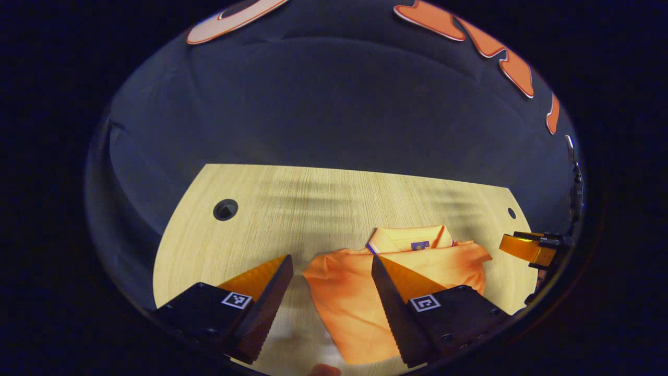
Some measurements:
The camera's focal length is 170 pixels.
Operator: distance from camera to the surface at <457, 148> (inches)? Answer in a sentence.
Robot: The z-distance from the camera to the surface at <457, 148> is 11.8 inches.
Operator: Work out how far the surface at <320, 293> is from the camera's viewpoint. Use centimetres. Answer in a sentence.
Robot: From the lens, the surface at <320, 293> is about 19.4 centimetres away.
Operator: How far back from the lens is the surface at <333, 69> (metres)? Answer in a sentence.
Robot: The surface at <333, 69> has a depth from the camera of 0.191 metres.
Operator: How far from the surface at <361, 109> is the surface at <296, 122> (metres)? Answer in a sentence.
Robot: The 3D distance between the surface at <296, 122> and the surface at <361, 109> comes to 0.120 metres.
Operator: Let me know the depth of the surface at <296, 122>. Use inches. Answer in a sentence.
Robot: The surface at <296, 122> sits 11.0 inches from the camera.
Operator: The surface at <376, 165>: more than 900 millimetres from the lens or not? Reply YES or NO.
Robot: NO
